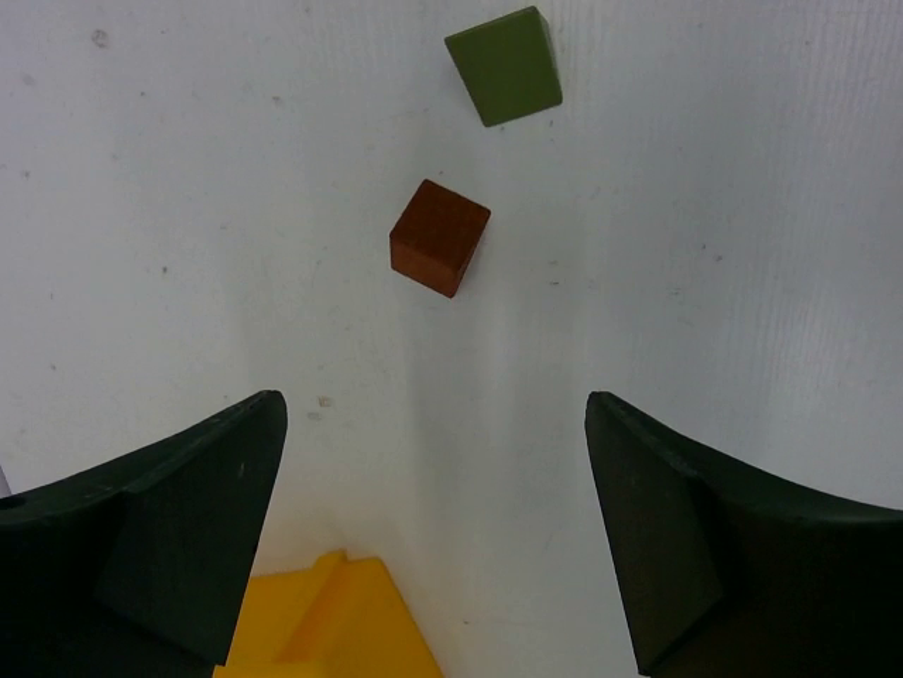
The left-right offset of the olive-green block at pixel <502, 57> with respect to the end effector is 1 inch to the right.
The forward offset of the olive-green block at pixel <502, 57> from the gripper's fingertips along the approach axis is 4 inches.
The forward distance from the fingertips along the approach axis to the dark red block at pixel <433, 239> is 3 inches.
